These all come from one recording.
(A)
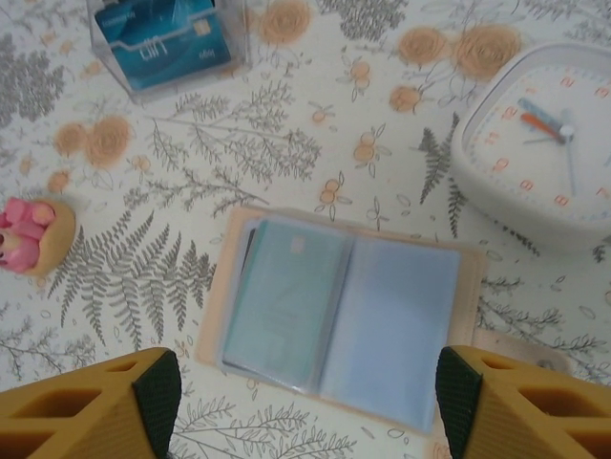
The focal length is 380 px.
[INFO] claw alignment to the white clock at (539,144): Right 11.6 centimetres, up 2.8 centimetres
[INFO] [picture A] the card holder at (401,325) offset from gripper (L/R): Right 5.3 centimetres
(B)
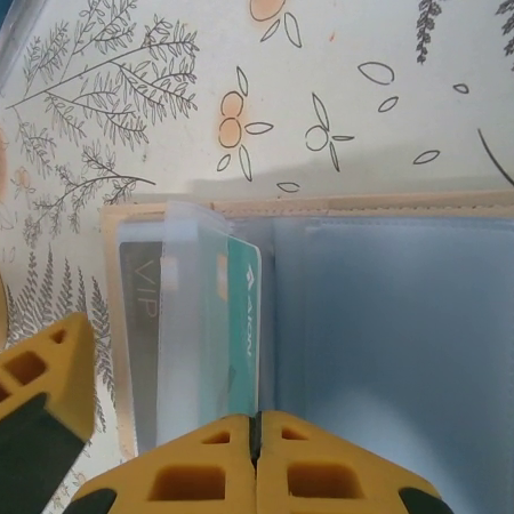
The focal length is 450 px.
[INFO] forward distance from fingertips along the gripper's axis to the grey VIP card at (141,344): 6.1 centimetres
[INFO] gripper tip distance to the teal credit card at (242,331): 3.3 centimetres
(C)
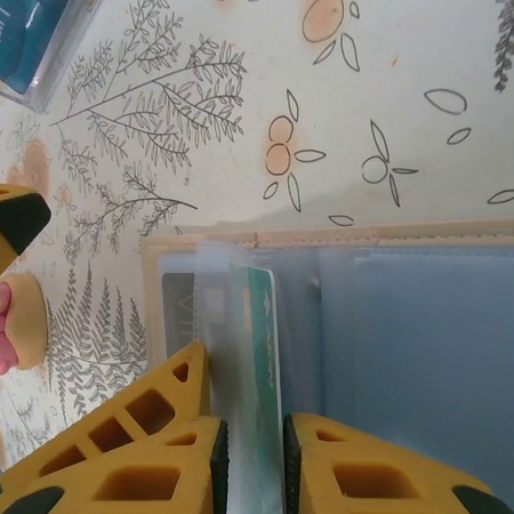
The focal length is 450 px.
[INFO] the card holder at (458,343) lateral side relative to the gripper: Right
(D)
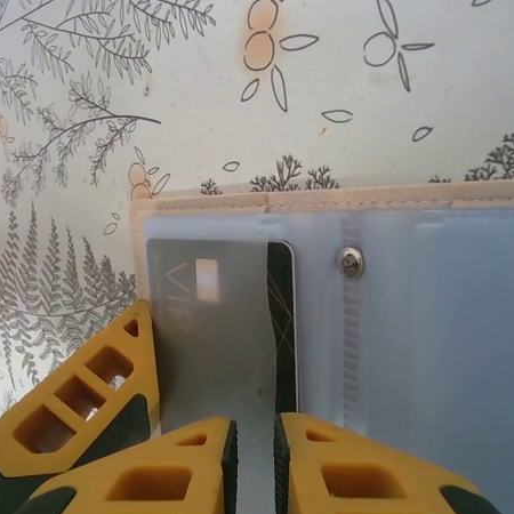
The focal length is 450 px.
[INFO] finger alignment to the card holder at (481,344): Right 4.1 centimetres, up 2.4 centimetres
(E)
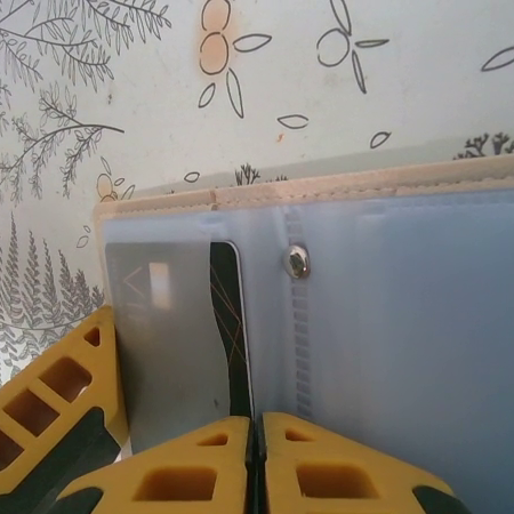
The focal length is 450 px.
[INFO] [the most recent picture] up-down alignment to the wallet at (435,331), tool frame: Up 2.9 centimetres
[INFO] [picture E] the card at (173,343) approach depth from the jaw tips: 3.2 centimetres
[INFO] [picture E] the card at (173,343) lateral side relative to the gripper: Left
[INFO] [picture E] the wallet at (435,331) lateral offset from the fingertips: Right 3.0 centimetres
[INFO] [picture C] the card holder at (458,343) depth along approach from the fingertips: 1.0 centimetres
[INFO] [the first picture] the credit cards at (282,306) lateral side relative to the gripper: Left
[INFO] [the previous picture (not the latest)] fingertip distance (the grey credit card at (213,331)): 4.2 centimetres
